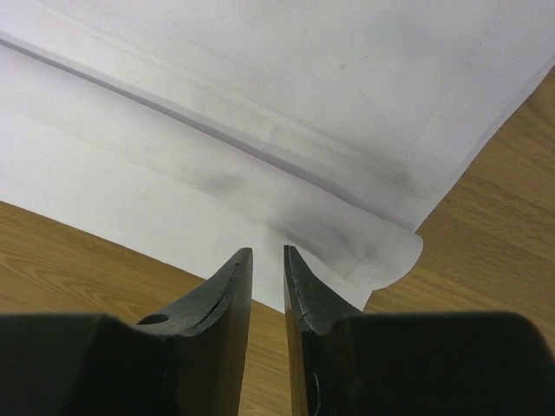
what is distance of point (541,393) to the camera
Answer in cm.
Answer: 2.9 cm.
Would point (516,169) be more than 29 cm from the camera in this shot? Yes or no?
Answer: No.
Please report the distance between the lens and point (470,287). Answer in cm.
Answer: 16.8 cm.
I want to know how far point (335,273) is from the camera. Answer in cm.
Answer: 17.3 cm.
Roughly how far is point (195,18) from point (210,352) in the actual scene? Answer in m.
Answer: 0.113 m.
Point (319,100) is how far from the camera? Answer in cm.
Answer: 12.9 cm.
